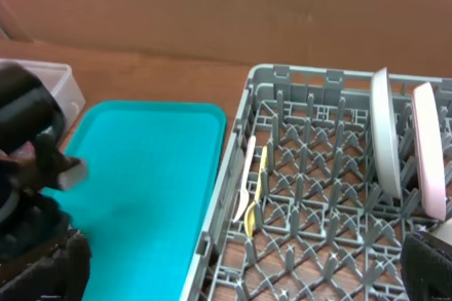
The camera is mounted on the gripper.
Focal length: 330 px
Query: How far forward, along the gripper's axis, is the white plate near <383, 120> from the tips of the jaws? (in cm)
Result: The white plate near <383, 120>: 28.8 cm.
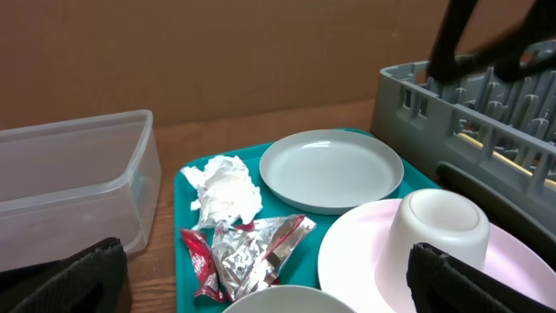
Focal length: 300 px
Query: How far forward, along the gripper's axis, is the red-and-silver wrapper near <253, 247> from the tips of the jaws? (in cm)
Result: The red-and-silver wrapper near <253, 247>: 13.6 cm.
